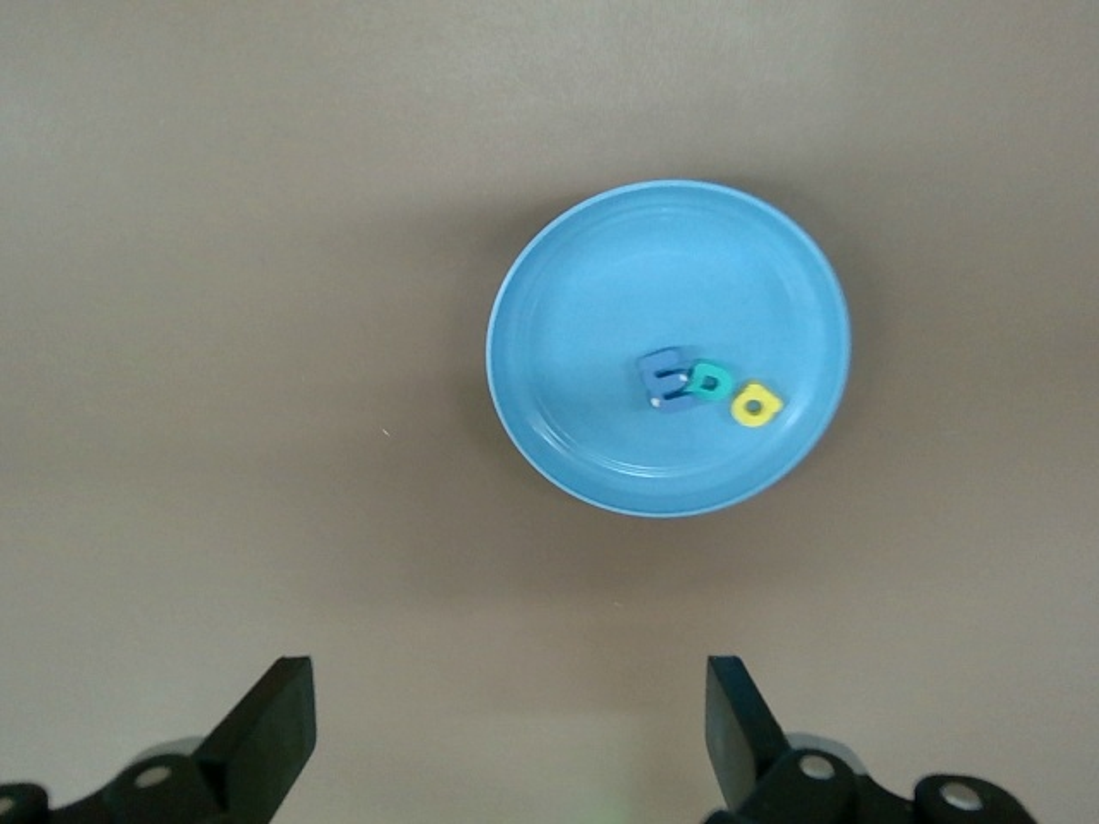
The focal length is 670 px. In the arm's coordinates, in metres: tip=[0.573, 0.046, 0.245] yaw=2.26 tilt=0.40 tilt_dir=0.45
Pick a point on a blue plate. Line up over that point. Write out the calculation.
Blue plate: pixel (567, 327)
Going straight down, the gripper lands at: (576, 332)
Gap right in the image ≈ -0.005 m
Gap up in the image ≈ 0.004 m
Image right, in the arm's axes = (cos(yaw), sin(yaw)) = (cos(2.26), sin(2.26)) = (-0.636, 0.772)
Image up, in the arm's axes = (-sin(yaw), cos(yaw)) = (-0.772, -0.636)
Move = gap right × image right + gap up × image up = -0.005 × (-0.636, 0.772) + 0.004 × (-0.772, -0.636) = (0.000, -0.006) m
New position = tip + move = (0.573, 0.046) + (0.000, -0.006) = (0.573, 0.040) m
Distance to move = √(0.000² + (-0.006)²) = 0.006 m
Lined up to begin with (within 0.02 m)? 0.006 < 0.02, so yes
